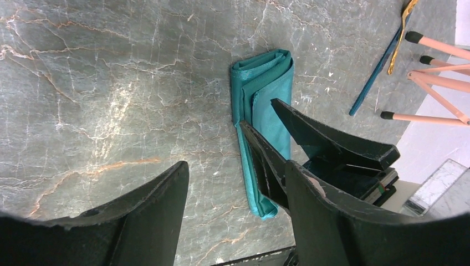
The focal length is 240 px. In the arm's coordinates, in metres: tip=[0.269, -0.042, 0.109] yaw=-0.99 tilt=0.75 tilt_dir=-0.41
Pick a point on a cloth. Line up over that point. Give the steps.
Cloth: pixel (261, 75)
Spot straight below the gripper: (168, 112)
Error right in the picture ≈ 0.096 m
Error up in the picture ≈ 0.023 m
Picture right, in the arm's axes = (cos(yaw), sin(yaw)) = (cos(-0.99), sin(-0.99)) = (0.549, -0.836)
Picture up, in the arm's axes = (-sin(yaw), cos(yaw)) = (0.836, 0.549)
Move = error right × picture right + error up × picture up = 0.096 × (0.549, -0.836) + 0.023 × (0.836, 0.549) = (0.072, -0.068) m
New position = tip + move = (0.269, -0.042) + (0.072, -0.068) = (0.341, -0.110) m
Length of the move = √(0.072² + (-0.068)²) = 0.099 m
Lined up before the move (within 0.02 m)? 0.099 ≥ 0.02, so no
